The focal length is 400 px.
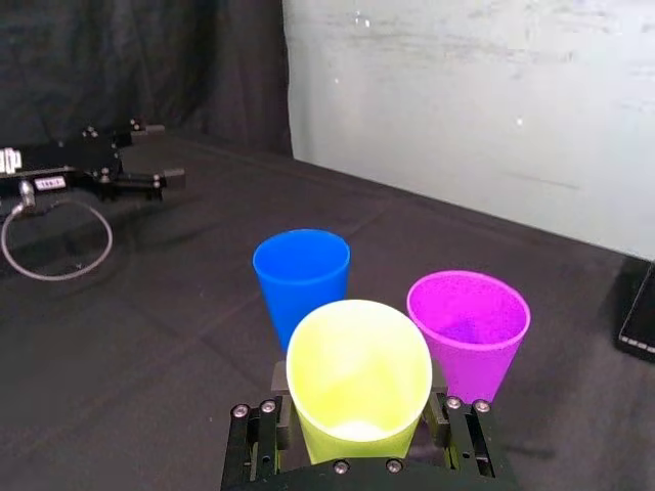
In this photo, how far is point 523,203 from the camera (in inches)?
27.75

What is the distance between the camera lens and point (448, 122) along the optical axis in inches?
29.06

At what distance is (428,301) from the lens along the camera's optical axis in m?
0.25

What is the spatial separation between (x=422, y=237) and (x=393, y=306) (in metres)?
0.12

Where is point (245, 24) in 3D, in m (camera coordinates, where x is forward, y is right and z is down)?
(0.808, -0.175, -0.461)

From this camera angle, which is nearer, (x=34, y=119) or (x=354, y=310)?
(x=354, y=310)

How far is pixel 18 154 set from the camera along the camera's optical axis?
344mm

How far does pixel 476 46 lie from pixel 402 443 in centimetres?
68.3

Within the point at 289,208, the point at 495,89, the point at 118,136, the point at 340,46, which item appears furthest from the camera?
the point at 340,46

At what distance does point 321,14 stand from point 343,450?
0.89 meters

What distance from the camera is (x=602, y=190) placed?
0.61 m

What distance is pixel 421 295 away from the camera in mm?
239

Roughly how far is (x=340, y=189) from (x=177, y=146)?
365 mm

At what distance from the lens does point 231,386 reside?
0.28 meters

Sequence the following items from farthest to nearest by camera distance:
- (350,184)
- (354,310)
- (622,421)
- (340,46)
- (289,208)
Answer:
(340,46), (350,184), (289,208), (622,421), (354,310)

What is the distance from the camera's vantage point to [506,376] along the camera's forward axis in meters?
0.28

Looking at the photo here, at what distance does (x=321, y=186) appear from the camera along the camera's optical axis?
56.3cm

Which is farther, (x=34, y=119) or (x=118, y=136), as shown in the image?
(x=34, y=119)

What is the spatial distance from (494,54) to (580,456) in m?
0.61

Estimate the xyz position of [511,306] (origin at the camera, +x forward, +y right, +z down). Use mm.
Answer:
(227, 101, 31)

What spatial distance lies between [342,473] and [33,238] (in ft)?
1.63

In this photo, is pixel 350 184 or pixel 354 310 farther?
pixel 350 184

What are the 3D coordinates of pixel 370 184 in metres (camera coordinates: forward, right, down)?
(0.563, 0.055, -0.094)
